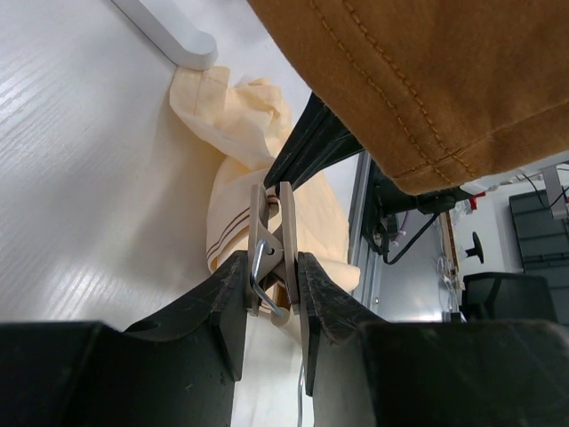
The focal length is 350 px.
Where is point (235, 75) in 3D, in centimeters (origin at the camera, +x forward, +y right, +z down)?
(34.6, -5.2, -14.3)

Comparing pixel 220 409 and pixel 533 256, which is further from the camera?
pixel 533 256

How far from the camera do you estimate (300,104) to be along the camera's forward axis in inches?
17.67

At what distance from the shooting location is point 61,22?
0.693 feet

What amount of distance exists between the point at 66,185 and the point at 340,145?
155 millimetres

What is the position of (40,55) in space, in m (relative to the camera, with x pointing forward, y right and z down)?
(0.198, -0.142, -0.094)

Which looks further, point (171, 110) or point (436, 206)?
point (436, 206)

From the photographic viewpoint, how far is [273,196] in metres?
0.161

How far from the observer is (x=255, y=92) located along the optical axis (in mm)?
348

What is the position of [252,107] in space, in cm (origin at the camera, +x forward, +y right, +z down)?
(34.2, -3.4, -11.0)

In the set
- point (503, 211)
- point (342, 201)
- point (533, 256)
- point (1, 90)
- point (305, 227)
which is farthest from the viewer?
point (503, 211)

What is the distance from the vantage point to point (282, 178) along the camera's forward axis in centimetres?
16.6

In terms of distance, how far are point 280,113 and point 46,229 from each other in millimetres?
243

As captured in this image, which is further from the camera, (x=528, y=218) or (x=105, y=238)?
(x=528, y=218)

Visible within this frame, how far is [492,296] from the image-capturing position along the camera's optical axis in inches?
82.57

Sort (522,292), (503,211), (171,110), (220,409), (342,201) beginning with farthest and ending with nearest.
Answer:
(503,211), (522,292), (342,201), (171,110), (220,409)

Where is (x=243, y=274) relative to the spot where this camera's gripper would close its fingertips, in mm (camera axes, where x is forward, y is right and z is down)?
(-28, -9, 3)

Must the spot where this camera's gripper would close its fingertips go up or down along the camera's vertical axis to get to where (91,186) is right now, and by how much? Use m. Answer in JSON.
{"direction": "up", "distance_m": 0.035}

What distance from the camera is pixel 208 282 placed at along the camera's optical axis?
0.105m

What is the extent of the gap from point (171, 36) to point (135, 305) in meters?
0.197

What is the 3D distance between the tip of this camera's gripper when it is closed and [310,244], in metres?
0.245

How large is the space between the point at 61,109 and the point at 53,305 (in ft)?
0.366

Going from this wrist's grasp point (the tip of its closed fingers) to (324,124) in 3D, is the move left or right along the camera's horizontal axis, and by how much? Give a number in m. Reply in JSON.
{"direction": "right", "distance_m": 0.022}

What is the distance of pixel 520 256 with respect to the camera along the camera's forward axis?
2.392m

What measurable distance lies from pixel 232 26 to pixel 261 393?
0.355 metres

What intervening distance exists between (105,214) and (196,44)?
0.509ft

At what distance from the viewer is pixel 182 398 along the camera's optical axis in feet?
0.199
